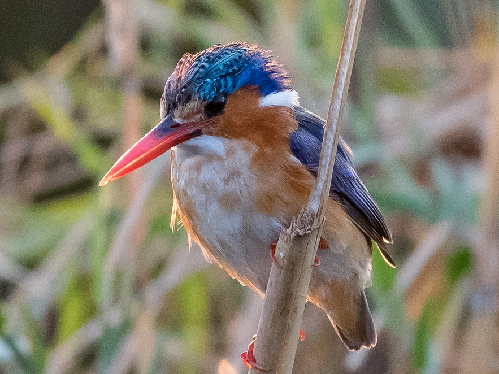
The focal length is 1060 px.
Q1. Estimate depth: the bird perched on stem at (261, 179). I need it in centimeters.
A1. I'd say 27cm.

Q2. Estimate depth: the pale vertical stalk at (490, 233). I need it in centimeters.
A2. I'd say 39cm.

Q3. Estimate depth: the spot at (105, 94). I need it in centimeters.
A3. I'd say 52cm.

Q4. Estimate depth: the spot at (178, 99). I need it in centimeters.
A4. I'd say 25cm.

